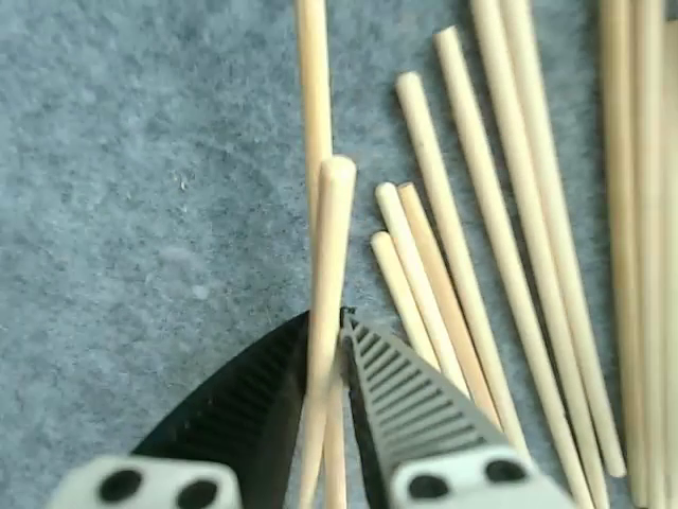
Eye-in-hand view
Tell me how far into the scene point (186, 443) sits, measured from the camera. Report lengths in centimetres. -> 8.2 cm.
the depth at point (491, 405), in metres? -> 0.153 m.
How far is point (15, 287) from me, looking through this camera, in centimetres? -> 14.1 cm.
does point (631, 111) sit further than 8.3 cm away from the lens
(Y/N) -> Y.
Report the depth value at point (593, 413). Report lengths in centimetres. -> 15.3 cm.
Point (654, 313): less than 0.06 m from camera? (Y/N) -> N.
